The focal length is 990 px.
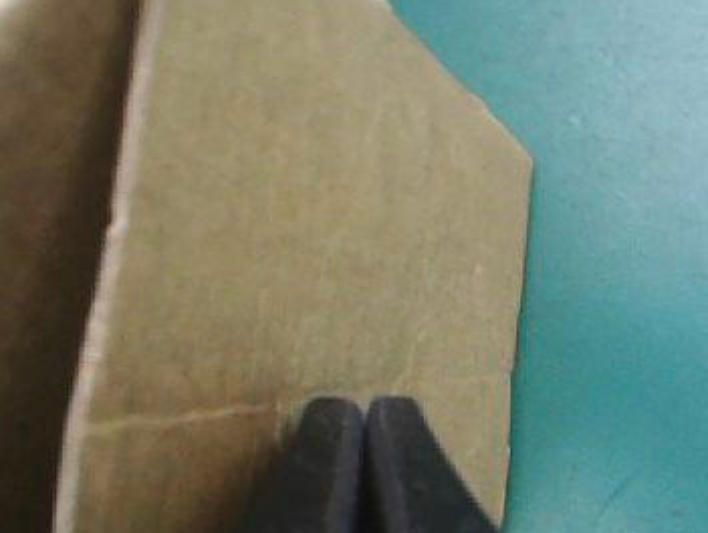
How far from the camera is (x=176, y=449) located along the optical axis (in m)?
0.102

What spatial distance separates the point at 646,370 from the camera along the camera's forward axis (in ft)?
0.806

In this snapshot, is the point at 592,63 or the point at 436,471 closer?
the point at 436,471

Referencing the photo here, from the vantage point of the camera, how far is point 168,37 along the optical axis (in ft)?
0.291

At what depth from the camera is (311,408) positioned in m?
0.115

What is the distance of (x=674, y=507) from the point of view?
24.3 cm

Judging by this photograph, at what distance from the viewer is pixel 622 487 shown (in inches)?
9.72

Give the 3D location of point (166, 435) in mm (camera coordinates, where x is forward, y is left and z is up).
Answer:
(100, 19, -17)

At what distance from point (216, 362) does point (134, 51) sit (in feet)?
0.115

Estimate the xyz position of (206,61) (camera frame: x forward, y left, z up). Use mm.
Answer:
(95, 14, 20)

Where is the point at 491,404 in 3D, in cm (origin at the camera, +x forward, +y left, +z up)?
(23.4, -3.2, -3.2)

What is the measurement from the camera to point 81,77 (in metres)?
0.085

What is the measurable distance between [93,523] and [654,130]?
0.627 ft

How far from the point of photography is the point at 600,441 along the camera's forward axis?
249 millimetres

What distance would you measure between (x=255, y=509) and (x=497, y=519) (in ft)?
0.550

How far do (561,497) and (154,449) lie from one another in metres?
0.173

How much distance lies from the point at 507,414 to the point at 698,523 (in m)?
0.050

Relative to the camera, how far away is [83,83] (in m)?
0.085

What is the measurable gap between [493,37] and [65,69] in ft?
0.623
